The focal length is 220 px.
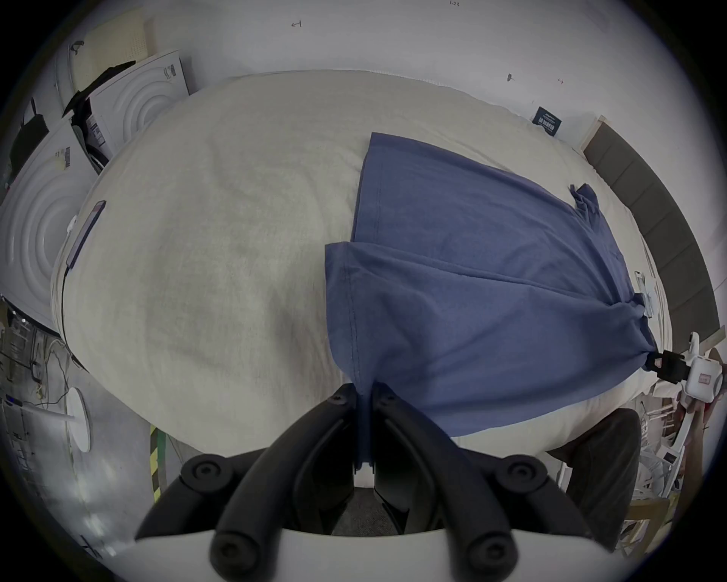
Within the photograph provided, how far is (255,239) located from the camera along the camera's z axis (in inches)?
7.47

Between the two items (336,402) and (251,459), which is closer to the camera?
(251,459)

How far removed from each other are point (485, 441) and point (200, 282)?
12.38 inches

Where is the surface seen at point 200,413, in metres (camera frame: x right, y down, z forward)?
(-0.141, 0.105, 0.130)

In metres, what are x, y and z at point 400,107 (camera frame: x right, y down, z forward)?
(0.077, -0.382, 0.335)

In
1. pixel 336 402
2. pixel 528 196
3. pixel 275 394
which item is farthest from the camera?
pixel 528 196

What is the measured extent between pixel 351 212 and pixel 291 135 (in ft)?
0.63

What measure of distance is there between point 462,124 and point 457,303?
0.43 meters

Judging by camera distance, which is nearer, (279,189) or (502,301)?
(502,301)

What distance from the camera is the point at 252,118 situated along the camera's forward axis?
0.946 feet

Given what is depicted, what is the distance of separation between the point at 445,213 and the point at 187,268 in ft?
0.92

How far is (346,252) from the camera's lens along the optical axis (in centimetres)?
16.7

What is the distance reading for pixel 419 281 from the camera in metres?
0.16

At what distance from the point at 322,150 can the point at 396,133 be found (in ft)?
0.42

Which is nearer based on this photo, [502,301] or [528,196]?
[502,301]

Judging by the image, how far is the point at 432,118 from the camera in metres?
0.33

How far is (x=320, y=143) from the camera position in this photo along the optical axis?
25.3cm

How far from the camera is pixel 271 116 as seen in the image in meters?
0.29

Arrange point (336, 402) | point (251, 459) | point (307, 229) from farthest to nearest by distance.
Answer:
1. point (307, 229)
2. point (336, 402)
3. point (251, 459)

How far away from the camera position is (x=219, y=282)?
0.17m

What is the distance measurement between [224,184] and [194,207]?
0.160ft

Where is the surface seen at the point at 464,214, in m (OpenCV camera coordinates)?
(0.112, -0.086, 0.212)

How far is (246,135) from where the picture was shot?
26.0cm
